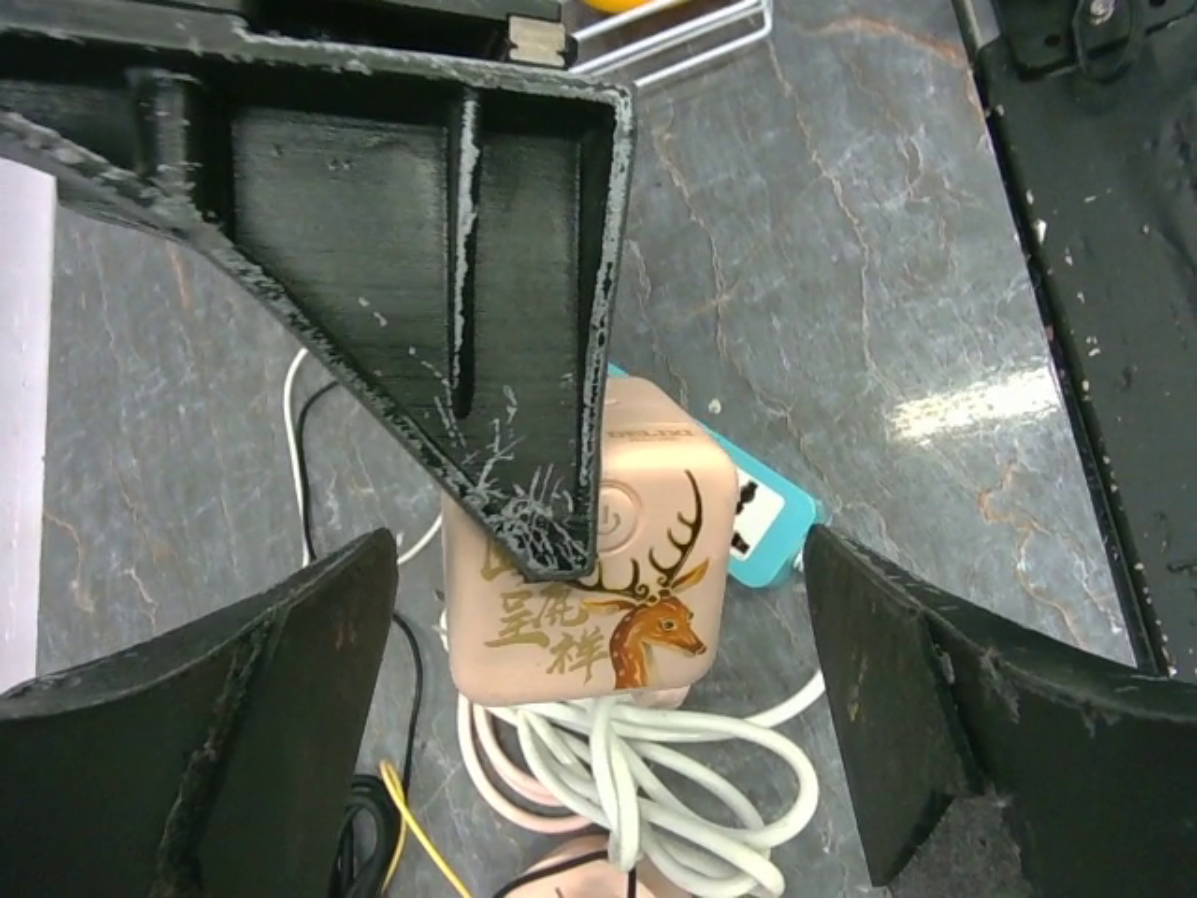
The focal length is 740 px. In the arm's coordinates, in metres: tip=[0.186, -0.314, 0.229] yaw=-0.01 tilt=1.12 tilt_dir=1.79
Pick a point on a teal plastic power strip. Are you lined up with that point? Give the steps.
Teal plastic power strip: at (778, 513)
Going straight down, the gripper lands at: (600, 543)
Offset right in the picture ≈ -0.005 m (measured parallel to the ground, though from here the point appears right of the landing spot)
Offset up in the picture ≈ 0.024 m
Picture right, in the arm's axes = (cos(yaw), sin(yaw)) = (cos(-0.01), sin(-0.01)) = (1.000, -0.010)
Picture up, in the arm's axes = (-sin(yaw), cos(yaw)) = (0.010, 1.000)
Move = offset right × picture right + offset up × picture up = -0.005 × (1.000, -0.010) + 0.024 × (0.010, 1.000) = (-0.005, 0.024) m
Goal = tip + move = (0.186, -0.314) + (-0.005, 0.024) = (0.181, -0.290) m
Distance to move = √((-0.005)² + 0.024²) = 0.025 m
Lined up (within 0.02 m)? 0.025 ≥ 0.02, so no
